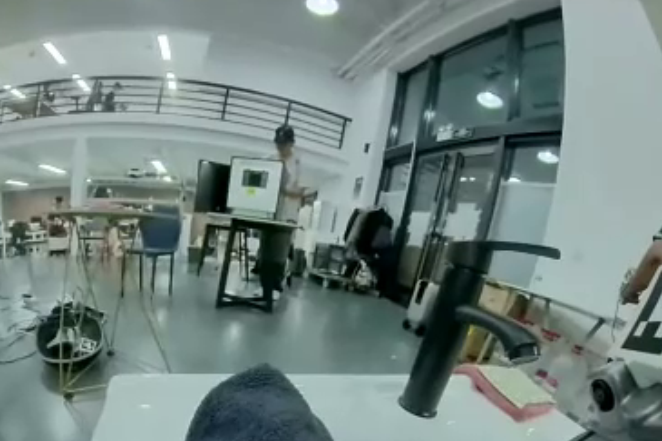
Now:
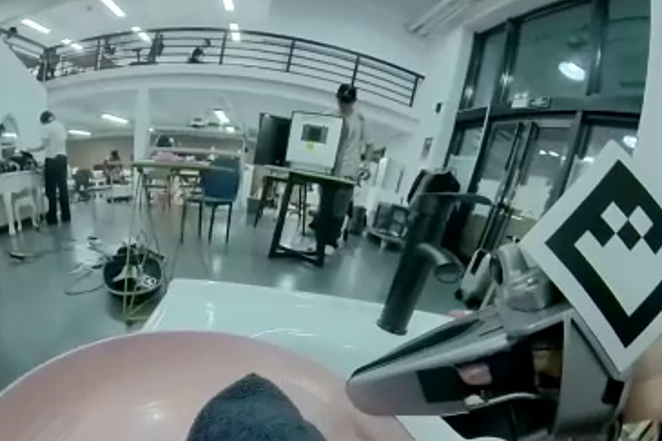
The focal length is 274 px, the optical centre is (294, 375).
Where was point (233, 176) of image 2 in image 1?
[174, 224]
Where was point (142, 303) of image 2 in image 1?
[81, 372]
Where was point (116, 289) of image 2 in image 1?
[51, 356]
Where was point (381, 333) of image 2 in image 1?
[408, 417]
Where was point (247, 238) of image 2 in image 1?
[190, 288]
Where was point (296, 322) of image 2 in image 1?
hidden
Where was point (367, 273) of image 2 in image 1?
[312, 312]
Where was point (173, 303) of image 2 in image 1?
[118, 424]
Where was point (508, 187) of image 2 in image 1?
[439, 217]
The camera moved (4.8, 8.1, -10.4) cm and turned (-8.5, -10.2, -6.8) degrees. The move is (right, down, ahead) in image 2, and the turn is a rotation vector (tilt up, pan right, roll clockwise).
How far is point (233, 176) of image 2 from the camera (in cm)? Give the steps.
In image 1: (174, 224)
Lens distortion: too large to triangulate
Estimated depth: about 222.8 cm
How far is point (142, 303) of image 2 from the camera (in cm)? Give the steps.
In image 1: (81, 372)
Lens distortion: too large to triangulate
Estimated depth: about 125.8 cm
